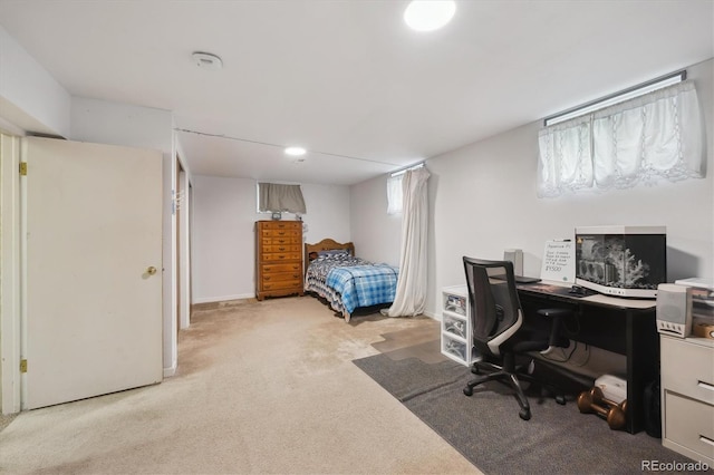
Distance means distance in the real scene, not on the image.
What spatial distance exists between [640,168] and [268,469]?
3.12m

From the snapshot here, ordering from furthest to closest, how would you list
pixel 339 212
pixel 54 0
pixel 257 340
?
1. pixel 339 212
2. pixel 257 340
3. pixel 54 0

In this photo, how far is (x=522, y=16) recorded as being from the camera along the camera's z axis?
4.83 ft

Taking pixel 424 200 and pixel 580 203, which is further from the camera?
pixel 424 200

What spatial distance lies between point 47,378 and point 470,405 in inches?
119

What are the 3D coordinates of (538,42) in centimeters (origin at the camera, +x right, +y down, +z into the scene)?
(106, -113, 168)

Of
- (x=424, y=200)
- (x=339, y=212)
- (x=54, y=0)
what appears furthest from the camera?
(x=339, y=212)

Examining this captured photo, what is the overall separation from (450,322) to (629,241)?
5.22ft

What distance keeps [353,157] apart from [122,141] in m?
2.64

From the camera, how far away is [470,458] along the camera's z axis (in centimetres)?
156

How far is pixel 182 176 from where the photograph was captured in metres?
3.88

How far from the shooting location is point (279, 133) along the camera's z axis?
317 cm

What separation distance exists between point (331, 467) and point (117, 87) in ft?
9.55

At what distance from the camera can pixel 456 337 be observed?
2812 millimetres

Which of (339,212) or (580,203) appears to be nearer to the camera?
(580,203)

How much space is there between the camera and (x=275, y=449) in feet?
5.38

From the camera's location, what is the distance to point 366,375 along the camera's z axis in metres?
2.51

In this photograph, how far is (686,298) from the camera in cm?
156

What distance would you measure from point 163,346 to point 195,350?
1.94 ft

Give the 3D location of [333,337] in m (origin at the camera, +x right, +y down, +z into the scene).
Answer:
(-0.28, 1.18, 3.42)

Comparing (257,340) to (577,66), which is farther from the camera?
(257,340)

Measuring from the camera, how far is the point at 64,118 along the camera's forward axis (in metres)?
2.17

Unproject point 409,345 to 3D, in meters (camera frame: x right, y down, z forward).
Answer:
(0.58, 1.18, 3.17)
